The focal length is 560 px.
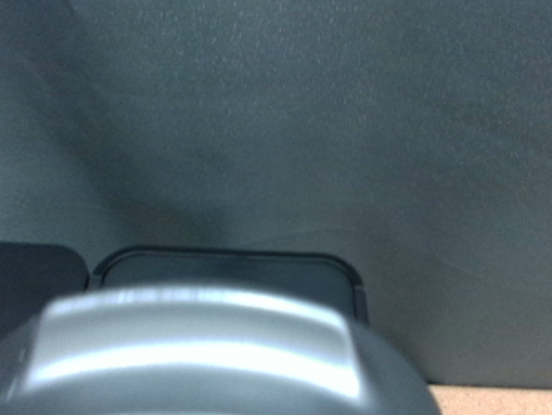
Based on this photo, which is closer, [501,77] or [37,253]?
[37,253]

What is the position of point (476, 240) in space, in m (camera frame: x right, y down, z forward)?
(0.135, 0.022, 0.377)

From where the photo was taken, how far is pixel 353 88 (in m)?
0.31

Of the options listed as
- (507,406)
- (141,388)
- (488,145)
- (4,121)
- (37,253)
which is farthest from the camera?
(507,406)

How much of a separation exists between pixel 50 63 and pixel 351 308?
0.21 m

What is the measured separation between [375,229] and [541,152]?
130 mm

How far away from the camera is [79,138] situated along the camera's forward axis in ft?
1.16

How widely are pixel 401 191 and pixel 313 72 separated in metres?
0.11

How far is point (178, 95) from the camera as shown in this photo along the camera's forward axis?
0.31 meters

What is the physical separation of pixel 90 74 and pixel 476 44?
202mm

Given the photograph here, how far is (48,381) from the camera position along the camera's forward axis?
0.09m

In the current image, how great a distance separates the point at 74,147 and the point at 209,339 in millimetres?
302

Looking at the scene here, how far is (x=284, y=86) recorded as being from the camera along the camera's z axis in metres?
0.31

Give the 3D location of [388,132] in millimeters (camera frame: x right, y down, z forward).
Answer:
(67, -45, 334)

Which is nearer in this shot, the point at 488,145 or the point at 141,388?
the point at 141,388

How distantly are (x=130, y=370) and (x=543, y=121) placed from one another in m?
0.27

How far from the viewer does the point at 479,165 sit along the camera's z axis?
1.082 feet

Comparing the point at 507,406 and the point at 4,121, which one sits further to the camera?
the point at 507,406

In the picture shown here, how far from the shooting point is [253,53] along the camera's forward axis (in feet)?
0.96

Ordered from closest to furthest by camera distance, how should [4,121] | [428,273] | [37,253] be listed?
[37,253], [4,121], [428,273]

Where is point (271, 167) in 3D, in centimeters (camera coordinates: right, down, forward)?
(-0.3, -2.6, 35.5)

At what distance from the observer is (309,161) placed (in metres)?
0.35

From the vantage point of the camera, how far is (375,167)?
0.36m
